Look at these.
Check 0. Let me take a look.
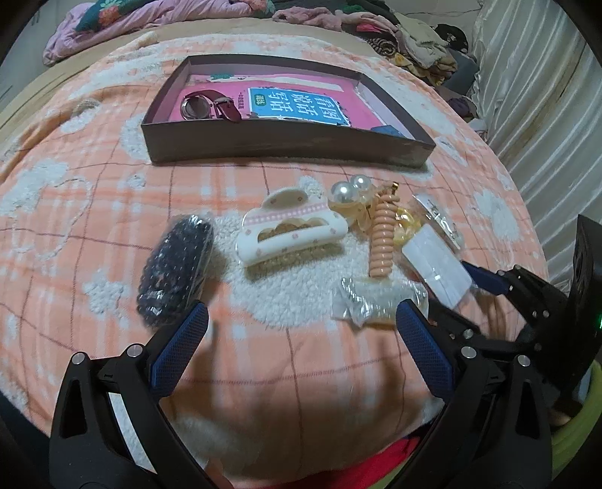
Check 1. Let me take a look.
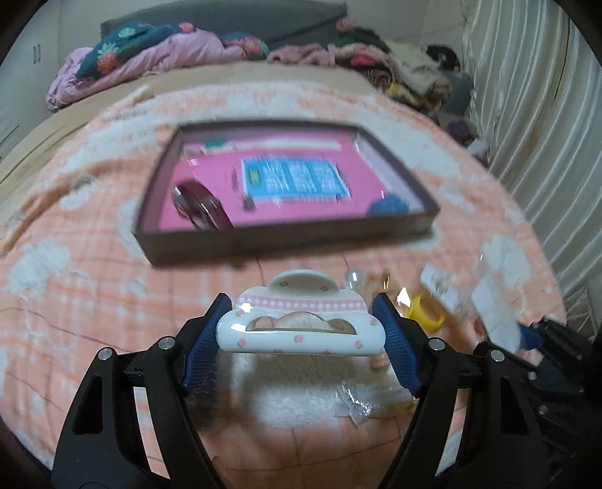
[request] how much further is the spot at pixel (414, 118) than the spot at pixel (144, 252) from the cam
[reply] 0.435m
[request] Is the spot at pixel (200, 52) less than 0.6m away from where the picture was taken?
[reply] no
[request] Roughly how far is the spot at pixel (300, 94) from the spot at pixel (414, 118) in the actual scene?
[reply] 0.362m
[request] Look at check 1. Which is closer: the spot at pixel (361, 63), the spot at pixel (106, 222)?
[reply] the spot at pixel (106, 222)
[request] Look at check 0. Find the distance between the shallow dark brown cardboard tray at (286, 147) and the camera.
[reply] 0.191m
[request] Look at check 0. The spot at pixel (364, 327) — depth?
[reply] 0.144m
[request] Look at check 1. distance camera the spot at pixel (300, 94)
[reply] 0.576m
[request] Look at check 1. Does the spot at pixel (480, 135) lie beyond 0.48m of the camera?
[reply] yes
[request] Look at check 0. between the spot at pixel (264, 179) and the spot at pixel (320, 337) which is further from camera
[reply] the spot at pixel (264, 179)
